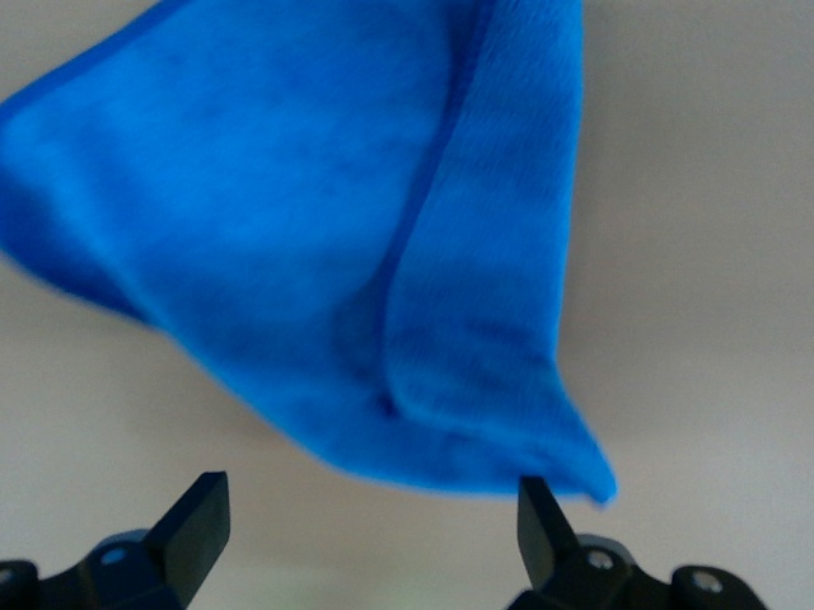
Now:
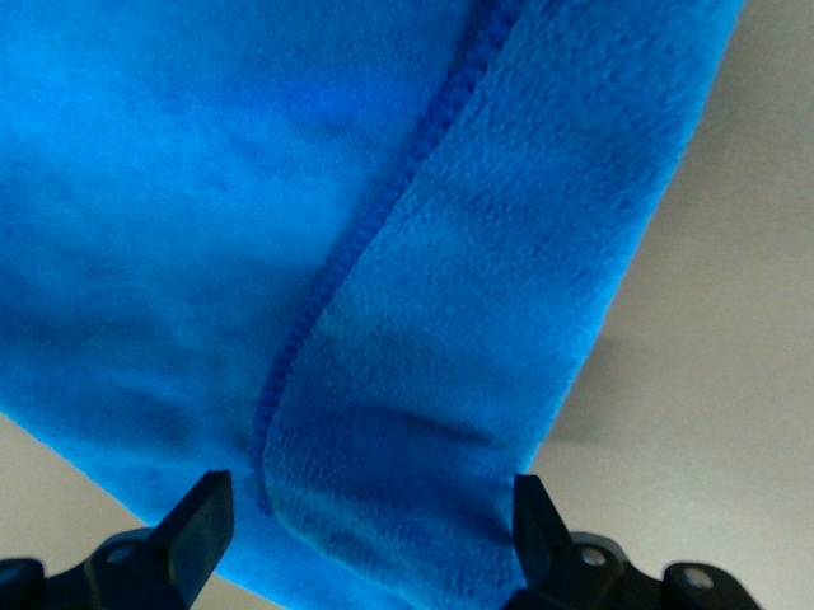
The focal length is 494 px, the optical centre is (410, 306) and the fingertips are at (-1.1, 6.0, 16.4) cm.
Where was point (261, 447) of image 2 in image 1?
[380, 354]
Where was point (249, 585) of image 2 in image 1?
[385, 473]
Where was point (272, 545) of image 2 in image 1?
[395, 438]
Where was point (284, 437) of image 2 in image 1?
[393, 341]
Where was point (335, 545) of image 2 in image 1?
[439, 404]
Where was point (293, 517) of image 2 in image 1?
[409, 392]
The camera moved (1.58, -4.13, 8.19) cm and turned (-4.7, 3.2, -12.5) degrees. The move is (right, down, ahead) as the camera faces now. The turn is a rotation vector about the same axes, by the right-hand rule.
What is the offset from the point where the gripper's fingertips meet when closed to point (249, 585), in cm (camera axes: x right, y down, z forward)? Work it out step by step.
Match in image 1: (385, 473)
Lens distortion: small
Without the rotation = (385, 473) rotated by (4.7, -3.2, 12.5) degrees = (328, 418)
Parallax in y = 418 - 585 = -167 px
Pixels from centre = 418 - 306 = 112 px
Depth = (focal length × move down - pixels from centre × move ahead) / parallax = (494 × (-4.13) - 112 × 8.19) / (-167) = (-2040.22 - 917.28) / (-167) = -2957.5 / (-167) = 17.7 cm
Right of the camera = (x - centre x) × depth / focal length = (249 - 410) × 17.7 / 494 = -5.8 cm
Down from the camera = (y - centre y) × depth / focal length = (585 - 306) × 17.7 / 494 = 10.0 cm
From the fingertips = (right, down, depth) - fingertips = (-5.8, 10.0, 17.7) - (-1.1, 6.0, 16.4) = (-4.7, 4.0, 1.3) cm
Would the fingertips close on that exact spot? no
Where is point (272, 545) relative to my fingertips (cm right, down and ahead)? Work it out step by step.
Match in image 1: (395, 438)
Lens distortion: small
Without the rotation = (395, 438) rotated by (4.7, -3.2, 12.5) degrees = (344, 387)
Parallax in y = 387 - 545 = -158 px
Pixels from centre = 387 - 306 = 81 px
Depth = (focal length × move down - pixels from centre × move ahead) / parallax = (494 × (-4.13) - 81 × 8.19) / (-158) = (-2040.22 - 663.39) / (-158) = -2703.61 / (-158) = 17.1 cm
Right of the camera = (x - centre x) × depth / focal length = (272 - 410) × 17.1 / 494 = -4.8 cm
Down from the camera = (y - centre y) × depth / focal length = (545 - 306) × 17.1 / 494 = 8.3 cm
From the fingertips = (right, down, depth) - fingertips = (-4.8, 8.3, 17.1) - (-1.1, 6.0, 16.4) = (-3.7, 2.3, 0.7) cm
Would the fingertips close on that exact spot? no
